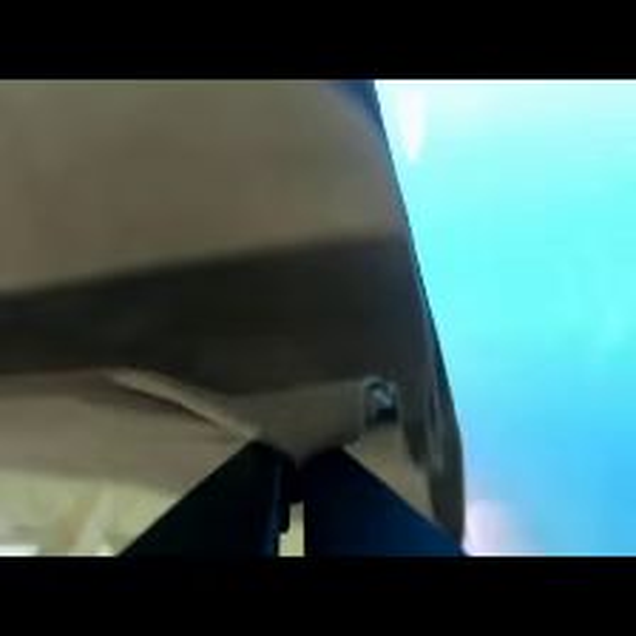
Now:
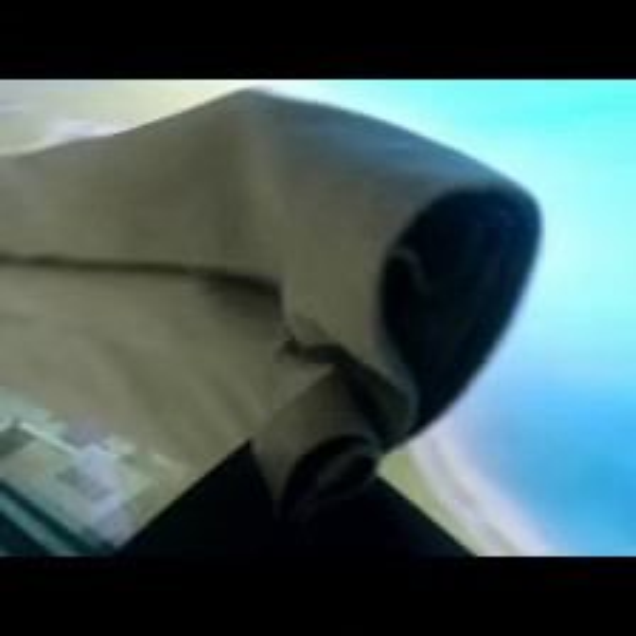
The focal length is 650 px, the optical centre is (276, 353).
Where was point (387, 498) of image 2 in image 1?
on the gripper
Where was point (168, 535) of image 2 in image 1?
on the gripper
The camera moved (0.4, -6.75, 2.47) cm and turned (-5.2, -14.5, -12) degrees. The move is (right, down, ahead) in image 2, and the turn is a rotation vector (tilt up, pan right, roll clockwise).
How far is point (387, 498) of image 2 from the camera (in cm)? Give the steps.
In image 1: it moves with the camera, so can't triangulate
Depth by eye ~ 12.0 cm
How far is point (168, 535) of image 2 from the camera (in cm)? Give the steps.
In image 1: it moves with the camera, so can't triangulate
Depth by eye ~ 10.5 cm
